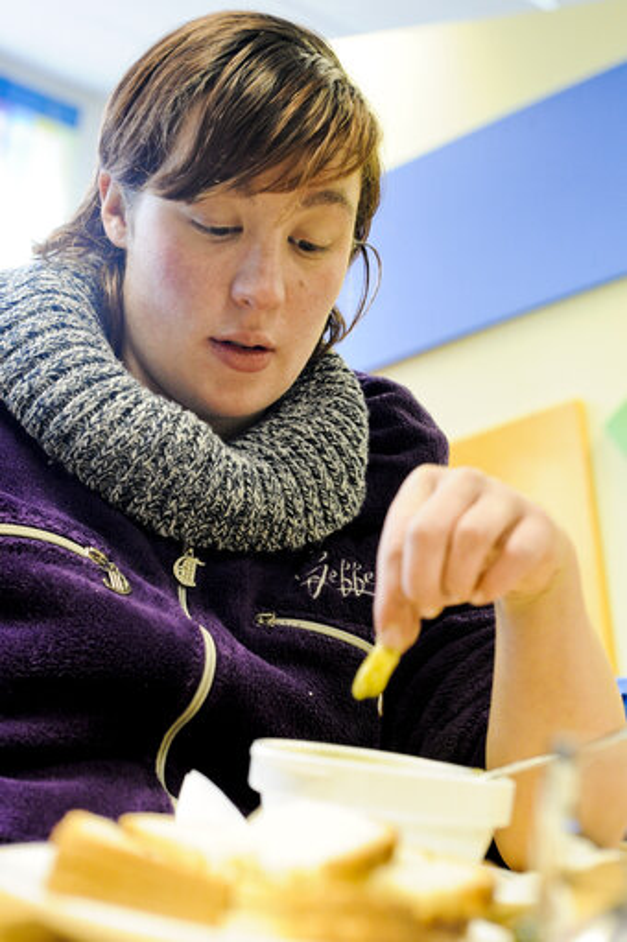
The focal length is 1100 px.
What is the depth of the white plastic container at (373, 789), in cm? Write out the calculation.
Endpoints: (250, 757), (509, 822)
Real span ≈ 10.9 cm
Apparent span = √((509 − 250)² + (822 − 757)²) = 267 px
Distance from the camera = focal length × real span / apparent span = 1100 × 10.9 / 267 = 44.9 cm
